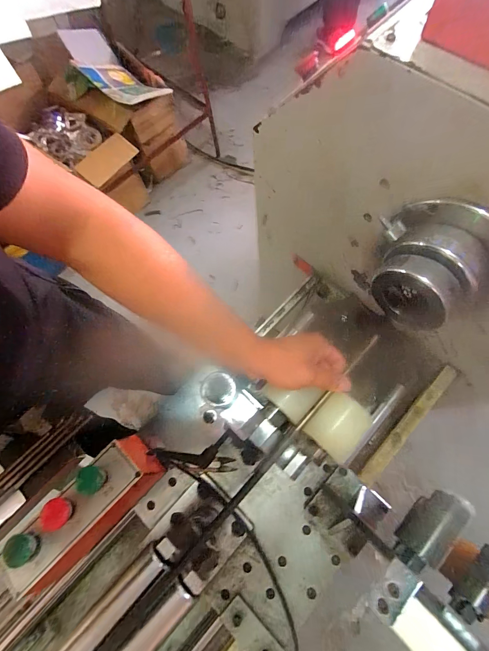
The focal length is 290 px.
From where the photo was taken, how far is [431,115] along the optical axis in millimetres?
324

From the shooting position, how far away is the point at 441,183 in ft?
1.200

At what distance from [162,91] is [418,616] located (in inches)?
70.40

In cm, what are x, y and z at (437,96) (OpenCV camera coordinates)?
(20.0, -23.7, 30.6)

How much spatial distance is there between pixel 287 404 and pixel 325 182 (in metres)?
0.380

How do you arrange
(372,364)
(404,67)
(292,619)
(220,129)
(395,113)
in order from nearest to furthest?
(404,67) < (395,113) < (292,619) < (372,364) < (220,129)

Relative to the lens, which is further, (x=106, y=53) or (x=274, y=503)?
(x=106, y=53)

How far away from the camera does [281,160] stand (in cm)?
53.8

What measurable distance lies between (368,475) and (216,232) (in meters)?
1.352

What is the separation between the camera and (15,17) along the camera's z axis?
2.798 ft

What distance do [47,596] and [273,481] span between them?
0.440 m

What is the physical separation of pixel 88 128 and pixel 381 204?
55.73 inches

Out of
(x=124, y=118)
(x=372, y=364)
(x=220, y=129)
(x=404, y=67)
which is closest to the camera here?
(x=404, y=67)

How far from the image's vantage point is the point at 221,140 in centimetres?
182.7

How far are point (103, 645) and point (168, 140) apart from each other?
1723 mm

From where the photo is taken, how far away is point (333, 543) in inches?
17.62

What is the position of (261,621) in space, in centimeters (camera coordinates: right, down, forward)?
(2.6, 44.9, 42.0)

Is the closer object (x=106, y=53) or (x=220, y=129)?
(x=106, y=53)

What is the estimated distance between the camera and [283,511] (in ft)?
1.542

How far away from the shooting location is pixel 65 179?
0.283m

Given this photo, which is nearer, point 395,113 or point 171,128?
point 395,113

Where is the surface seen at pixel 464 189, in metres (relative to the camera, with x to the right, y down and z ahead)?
(0.262, -0.162, 0.346)

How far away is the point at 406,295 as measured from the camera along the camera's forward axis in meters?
0.401
